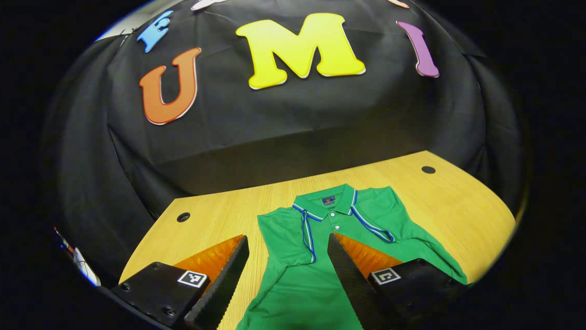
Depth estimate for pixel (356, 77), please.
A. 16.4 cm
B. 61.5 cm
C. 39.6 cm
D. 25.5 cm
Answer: C.
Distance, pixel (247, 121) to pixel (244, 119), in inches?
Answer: 0.4 in
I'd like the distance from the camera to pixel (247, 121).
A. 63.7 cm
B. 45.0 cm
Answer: B.
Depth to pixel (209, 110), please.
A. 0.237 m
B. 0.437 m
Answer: B.
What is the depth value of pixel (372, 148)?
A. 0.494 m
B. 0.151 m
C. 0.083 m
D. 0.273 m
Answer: A.
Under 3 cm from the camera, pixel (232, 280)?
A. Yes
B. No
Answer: B.
